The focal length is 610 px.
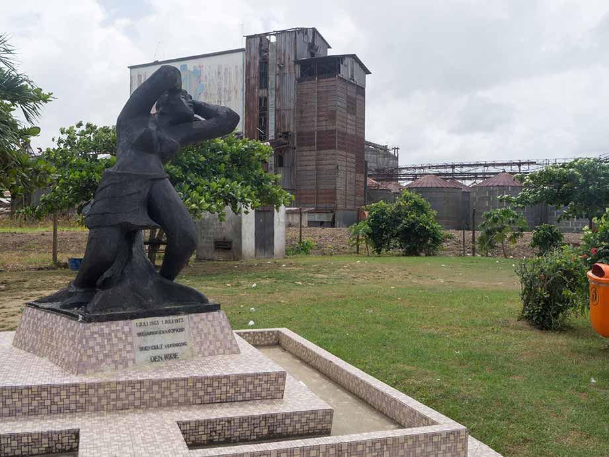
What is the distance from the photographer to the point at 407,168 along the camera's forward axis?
150 feet

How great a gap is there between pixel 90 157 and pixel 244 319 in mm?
7224

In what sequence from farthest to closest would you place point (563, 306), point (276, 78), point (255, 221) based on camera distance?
1. point (276, 78)
2. point (255, 221)
3. point (563, 306)

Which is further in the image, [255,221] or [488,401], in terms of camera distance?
[255,221]

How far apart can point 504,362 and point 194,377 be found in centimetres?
326

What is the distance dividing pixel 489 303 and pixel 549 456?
19.2 ft

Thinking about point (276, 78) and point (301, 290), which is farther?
point (276, 78)

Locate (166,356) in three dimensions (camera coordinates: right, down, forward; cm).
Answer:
(-102, 94, 452)

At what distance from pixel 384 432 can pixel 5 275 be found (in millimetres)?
11986

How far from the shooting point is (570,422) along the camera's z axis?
4309 mm

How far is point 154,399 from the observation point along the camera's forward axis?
13.2 ft

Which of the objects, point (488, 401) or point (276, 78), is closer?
point (488, 401)

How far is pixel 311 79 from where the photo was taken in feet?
104

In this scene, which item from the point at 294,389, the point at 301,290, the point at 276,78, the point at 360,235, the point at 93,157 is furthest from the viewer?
the point at 276,78

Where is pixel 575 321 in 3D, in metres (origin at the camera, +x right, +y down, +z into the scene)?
(3.62, 1.24, 8.17)

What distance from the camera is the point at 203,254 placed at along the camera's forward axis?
18136 millimetres

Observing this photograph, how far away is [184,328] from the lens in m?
4.68

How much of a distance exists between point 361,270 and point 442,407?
1038cm

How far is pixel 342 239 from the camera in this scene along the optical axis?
77.9 ft

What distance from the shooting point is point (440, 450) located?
11.3 ft

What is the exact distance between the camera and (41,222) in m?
26.6

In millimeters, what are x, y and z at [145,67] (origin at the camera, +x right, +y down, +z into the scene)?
(-9237, -9354, 35691)

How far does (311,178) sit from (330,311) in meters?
24.1
